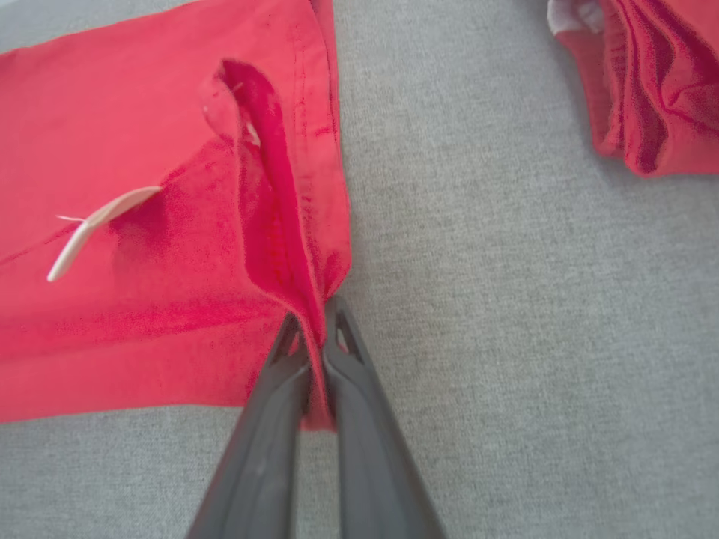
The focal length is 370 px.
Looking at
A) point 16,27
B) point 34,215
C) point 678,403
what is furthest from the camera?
point 16,27

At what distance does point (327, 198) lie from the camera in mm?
163

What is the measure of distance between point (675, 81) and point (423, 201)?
92mm

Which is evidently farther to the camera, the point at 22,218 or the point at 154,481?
the point at 22,218

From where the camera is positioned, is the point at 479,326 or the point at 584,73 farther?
the point at 584,73

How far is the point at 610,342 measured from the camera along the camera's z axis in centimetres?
14.1

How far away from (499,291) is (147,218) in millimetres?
159

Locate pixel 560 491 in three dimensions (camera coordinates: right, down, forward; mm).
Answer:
(72, 80, 128)

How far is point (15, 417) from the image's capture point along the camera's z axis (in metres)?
0.149

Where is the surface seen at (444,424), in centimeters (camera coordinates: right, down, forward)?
(3.2, 5.9, 13.7)

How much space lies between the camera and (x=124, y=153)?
0.183 m

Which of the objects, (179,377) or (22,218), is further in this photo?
(22,218)

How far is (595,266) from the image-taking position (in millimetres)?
150

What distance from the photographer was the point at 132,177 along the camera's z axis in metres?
0.176

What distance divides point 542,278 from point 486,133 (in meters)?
0.070

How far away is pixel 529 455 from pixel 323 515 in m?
0.080

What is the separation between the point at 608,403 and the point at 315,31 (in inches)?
8.59

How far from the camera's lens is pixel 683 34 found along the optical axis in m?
0.124

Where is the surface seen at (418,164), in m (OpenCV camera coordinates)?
(0.026, -0.047, 0.170)

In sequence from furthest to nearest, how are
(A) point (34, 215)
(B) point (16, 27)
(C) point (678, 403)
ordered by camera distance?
(B) point (16, 27)
(A) point (34, 215)
(C) point (678, 403)

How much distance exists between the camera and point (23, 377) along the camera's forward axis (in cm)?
15.0

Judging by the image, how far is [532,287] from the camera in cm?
14.9

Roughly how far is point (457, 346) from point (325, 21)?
184 millimetres
